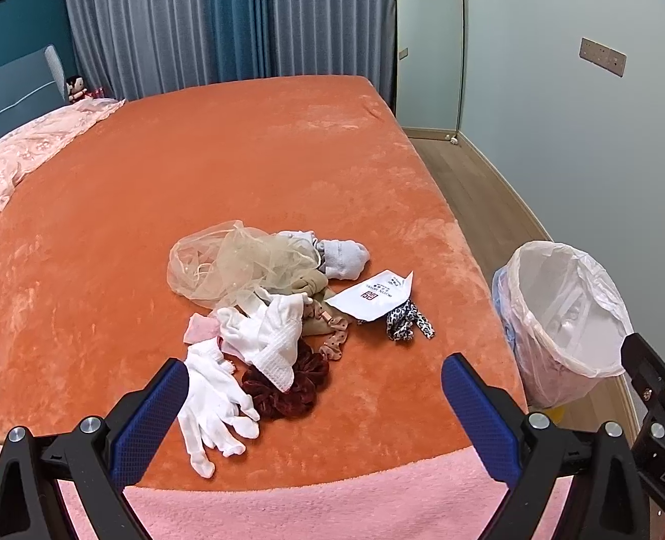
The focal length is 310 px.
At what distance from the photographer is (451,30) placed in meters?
1.540

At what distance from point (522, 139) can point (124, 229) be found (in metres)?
1.702

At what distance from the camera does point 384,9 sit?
144.9cm

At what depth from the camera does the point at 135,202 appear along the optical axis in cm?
55.8

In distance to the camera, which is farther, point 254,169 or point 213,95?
point 213,95

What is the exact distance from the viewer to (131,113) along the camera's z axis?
3.729ft

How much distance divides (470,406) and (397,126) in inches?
35.82

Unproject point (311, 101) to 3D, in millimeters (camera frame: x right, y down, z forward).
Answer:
(-69, -610, 1005)

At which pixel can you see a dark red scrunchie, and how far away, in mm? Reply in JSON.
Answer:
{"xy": [296, 390], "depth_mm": 278}

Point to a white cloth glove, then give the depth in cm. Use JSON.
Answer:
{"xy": [211, 403], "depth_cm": 26.9}

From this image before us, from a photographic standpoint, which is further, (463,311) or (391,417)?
(463,311)

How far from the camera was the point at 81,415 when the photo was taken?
0.242 metres

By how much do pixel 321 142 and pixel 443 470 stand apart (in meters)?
0.715

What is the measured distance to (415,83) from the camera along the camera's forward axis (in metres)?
1.822

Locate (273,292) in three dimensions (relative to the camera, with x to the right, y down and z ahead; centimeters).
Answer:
(-6.9, 2.6, 36.0)

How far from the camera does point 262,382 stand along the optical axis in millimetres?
284

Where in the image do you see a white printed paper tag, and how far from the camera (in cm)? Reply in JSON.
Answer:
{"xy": [372, 295], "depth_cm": 35.5}

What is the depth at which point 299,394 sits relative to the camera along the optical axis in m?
0.280

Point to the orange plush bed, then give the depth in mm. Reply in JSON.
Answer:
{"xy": [221, 181], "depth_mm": 599}

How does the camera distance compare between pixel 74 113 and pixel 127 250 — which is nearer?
pixel 127 250

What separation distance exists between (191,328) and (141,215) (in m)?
0.330
